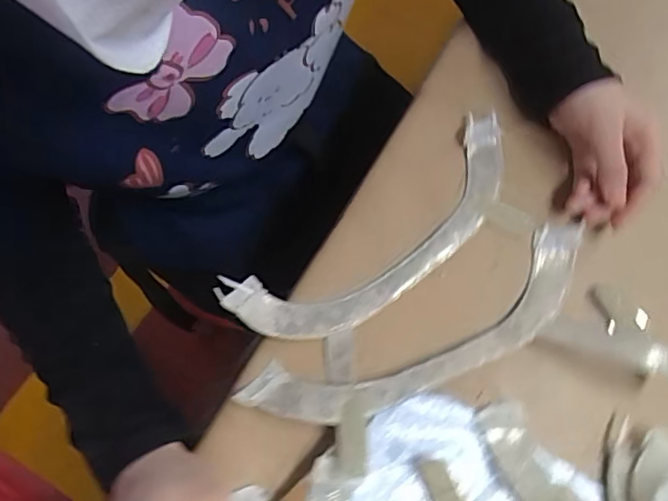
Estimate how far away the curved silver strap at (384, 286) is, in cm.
40.8
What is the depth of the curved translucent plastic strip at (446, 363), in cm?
37.8
